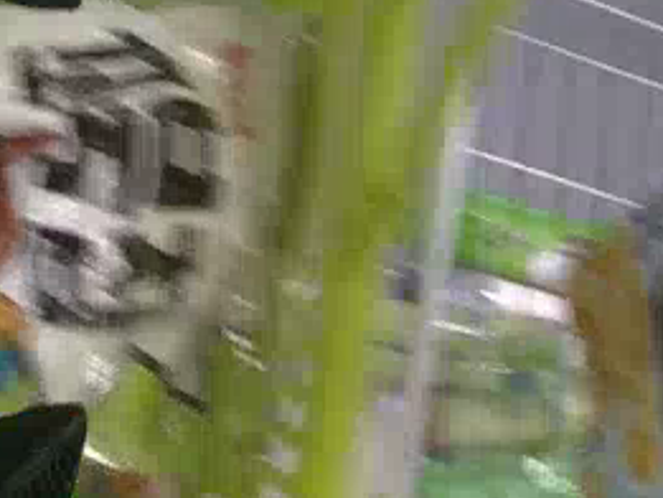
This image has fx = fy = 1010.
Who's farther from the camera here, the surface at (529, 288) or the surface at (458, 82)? surface at (529, 288)
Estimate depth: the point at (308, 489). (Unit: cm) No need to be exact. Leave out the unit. 23
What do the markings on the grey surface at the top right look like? thin white slanted lines
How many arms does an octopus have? eight
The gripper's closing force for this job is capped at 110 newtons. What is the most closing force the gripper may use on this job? 110 newtons
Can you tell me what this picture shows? A very blurry close-up of a pale item with black-and-white markings beside a yellow-green upright strip, with a grey lined surface and green, white and brownish shapes to the right.
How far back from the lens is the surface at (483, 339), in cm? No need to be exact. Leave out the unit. 71
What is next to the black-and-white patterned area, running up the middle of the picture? a yellow-green upright strip
